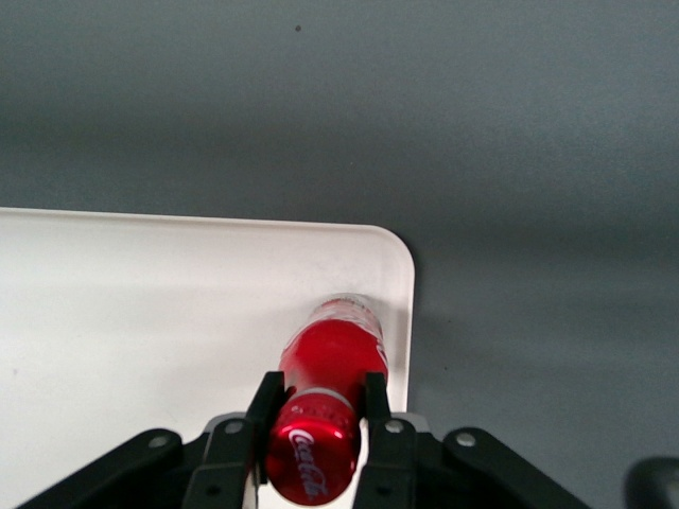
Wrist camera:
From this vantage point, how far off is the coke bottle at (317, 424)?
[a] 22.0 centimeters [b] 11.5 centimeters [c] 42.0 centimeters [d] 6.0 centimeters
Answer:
b
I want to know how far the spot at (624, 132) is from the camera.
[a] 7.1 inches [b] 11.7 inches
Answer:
b
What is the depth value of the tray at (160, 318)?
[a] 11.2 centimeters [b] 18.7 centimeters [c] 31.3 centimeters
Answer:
c
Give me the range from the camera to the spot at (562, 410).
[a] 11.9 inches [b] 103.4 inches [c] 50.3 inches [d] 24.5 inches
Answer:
a
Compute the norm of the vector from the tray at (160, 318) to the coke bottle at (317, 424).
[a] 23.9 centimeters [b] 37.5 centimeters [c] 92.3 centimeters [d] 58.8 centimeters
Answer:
a
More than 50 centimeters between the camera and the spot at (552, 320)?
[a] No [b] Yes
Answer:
a
